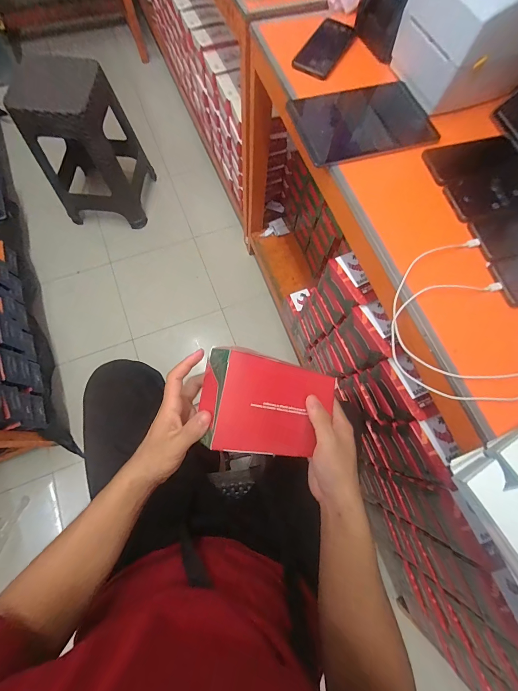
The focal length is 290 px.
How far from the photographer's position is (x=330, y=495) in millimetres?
355

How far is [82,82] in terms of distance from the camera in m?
1.011

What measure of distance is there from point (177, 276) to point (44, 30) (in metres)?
1.690

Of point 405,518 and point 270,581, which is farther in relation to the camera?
point 405,518

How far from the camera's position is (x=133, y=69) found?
1842mm

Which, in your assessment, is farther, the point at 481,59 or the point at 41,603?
the point at 481,59

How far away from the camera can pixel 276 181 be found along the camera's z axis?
1.168m

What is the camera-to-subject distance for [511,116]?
549 mm

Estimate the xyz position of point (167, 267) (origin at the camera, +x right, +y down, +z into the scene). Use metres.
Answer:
(-0.428, -0.365, 1.352)

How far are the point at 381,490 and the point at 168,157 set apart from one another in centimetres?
175.5

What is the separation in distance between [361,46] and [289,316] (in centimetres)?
69.6

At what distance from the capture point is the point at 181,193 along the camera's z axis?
1.450 metres

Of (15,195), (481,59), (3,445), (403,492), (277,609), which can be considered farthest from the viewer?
(15,195)

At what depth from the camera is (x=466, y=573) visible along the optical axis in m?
0.492

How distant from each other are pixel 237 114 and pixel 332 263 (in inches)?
27.01

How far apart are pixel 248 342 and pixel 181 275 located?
0.463m

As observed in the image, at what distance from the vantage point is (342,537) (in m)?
0.344

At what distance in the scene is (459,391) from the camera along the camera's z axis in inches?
15.71

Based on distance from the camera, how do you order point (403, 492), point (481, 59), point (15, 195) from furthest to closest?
point (15, 195), point (403, 492), point (481, 59)

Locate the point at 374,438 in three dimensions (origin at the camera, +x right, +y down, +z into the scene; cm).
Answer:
(28.0, 22.7, 70.3)

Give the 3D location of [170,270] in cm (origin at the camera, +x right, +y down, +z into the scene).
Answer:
(-41.3, -35.1, 134.9)

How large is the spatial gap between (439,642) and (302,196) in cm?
132.7
